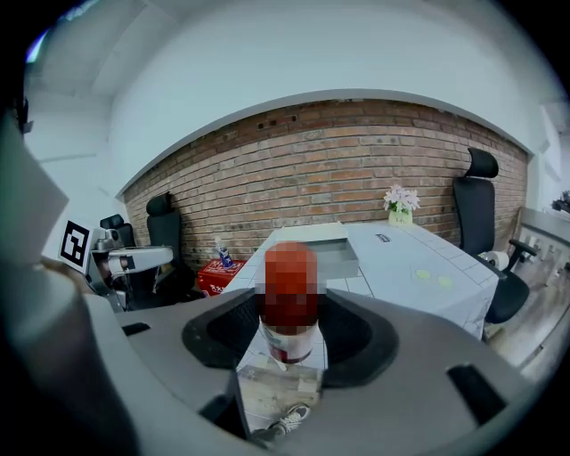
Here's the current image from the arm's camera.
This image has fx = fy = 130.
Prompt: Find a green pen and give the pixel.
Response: Not in the image.

Prompt: Okay, the point at (258, 203) versus the point at (354, 194): which one's closer to the camera?
Response: point at (354, 194)

Prompt: Which of the small bottle at (289, 304) and the point at (222, 212) is at the front, depth-wise?
Response: small bottle at (289, 304)

